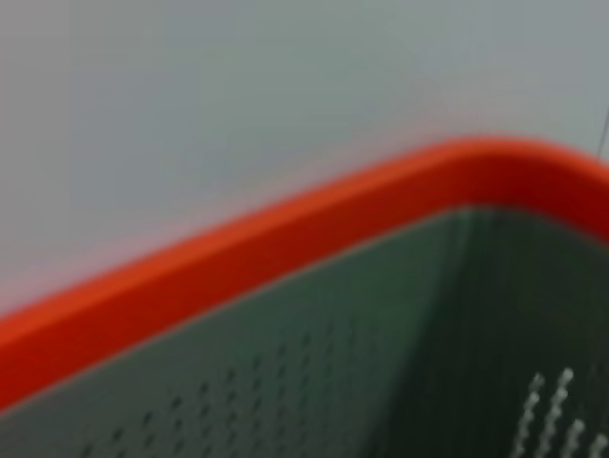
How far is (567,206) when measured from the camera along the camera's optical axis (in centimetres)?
31.4

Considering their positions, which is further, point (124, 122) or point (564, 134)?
point (564, 134)

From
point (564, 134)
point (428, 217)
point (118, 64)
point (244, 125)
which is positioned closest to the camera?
point (118, 64)

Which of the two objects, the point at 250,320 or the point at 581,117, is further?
the point at 581,117

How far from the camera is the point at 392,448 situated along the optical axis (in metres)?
0.389

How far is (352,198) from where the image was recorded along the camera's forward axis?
29.8cm

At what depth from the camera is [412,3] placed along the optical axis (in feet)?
0.925

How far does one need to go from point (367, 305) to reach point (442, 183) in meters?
0.053

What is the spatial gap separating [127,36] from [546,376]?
21.2 cm

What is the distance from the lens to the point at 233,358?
0.983ft

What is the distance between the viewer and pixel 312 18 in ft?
0.849

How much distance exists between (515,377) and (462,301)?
0.128 feet

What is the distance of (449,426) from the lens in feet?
1.252

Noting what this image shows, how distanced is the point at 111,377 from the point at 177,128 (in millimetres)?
78

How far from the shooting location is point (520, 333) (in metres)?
0.346

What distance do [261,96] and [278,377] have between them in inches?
4.24

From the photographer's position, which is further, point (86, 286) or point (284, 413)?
point (284, 413)

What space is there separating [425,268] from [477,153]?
0.048 metres

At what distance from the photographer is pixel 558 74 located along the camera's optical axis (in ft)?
1.168

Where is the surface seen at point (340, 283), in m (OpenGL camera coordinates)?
(0.013, -0.019, -0.314)

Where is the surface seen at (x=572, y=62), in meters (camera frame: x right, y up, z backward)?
(0.108, 0.067, -0.358)

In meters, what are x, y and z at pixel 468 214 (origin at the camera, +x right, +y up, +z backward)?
(0.061, 0.005, -0.330)

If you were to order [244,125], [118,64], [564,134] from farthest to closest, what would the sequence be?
[564,134]
[244,125]
[118,64]
